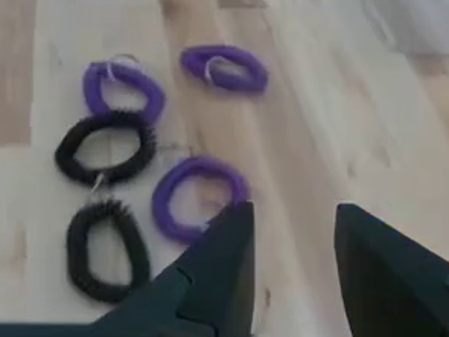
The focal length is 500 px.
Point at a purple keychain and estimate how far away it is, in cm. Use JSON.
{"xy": [197, 58], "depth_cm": 33.1}
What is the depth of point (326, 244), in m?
0.266
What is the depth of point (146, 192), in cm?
27.0
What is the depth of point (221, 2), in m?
0.385
